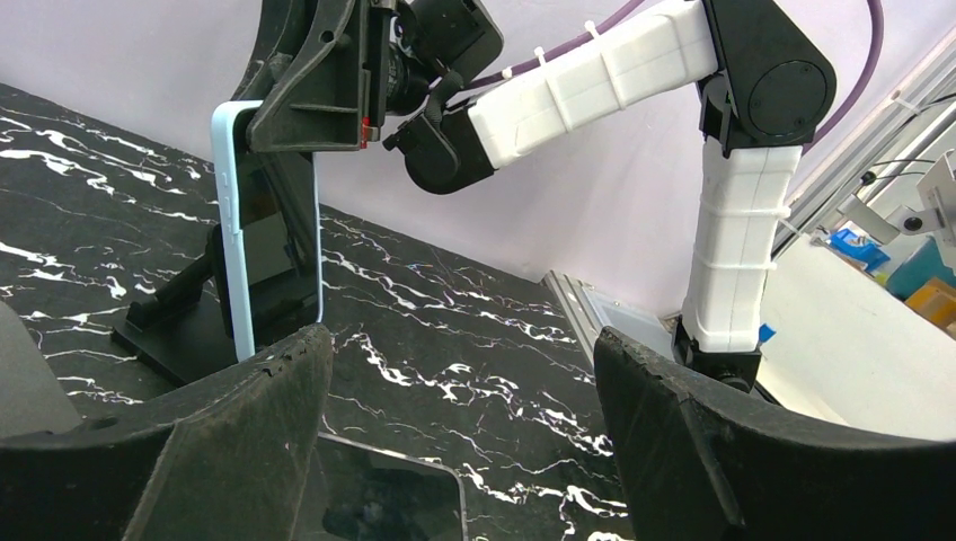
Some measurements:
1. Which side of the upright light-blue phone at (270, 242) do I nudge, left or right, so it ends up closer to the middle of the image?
left
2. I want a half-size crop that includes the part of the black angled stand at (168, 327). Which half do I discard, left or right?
right
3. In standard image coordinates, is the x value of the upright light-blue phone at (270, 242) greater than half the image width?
no
